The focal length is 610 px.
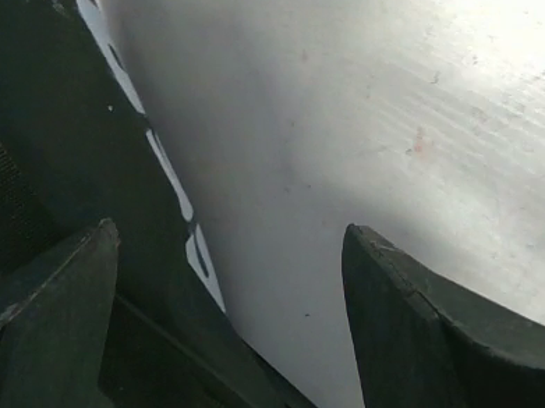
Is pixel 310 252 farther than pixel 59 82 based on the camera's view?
Yes

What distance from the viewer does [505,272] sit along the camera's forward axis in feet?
0.64

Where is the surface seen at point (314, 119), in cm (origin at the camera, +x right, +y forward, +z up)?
(1.5, 22.6, 3.2)

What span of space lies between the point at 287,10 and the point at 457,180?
0.09 meters

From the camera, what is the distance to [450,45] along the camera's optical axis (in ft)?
0.61

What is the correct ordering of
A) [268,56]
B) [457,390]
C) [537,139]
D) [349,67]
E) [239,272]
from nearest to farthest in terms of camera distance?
[457,390], [537,139], [349,67], [268,56], [239,272]

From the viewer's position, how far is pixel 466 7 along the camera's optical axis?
7.13 inches

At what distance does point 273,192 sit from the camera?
9.72 inches

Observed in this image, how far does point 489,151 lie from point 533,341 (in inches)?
4.71

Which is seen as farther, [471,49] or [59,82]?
[471,49]

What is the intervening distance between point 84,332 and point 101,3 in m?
0.22

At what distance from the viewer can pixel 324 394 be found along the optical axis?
0.26m

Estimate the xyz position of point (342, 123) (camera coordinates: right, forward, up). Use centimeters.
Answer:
(2.5, 21.9, 2.9)

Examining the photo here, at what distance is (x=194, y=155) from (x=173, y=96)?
0.03 metres

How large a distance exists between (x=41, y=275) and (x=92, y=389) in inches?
1.27

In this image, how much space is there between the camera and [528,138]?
18.0 centimetres

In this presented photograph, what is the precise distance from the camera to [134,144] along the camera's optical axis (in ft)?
0.56

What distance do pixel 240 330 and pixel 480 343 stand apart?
21.1 cm

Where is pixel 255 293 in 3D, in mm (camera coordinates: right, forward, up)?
(-8, 269, -39)

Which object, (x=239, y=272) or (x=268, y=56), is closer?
(x=268, y=56)

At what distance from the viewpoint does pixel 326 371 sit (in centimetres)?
25.4

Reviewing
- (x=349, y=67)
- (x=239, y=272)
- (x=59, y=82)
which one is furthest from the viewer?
(x=239, y=272)

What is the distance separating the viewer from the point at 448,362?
7.9 cm
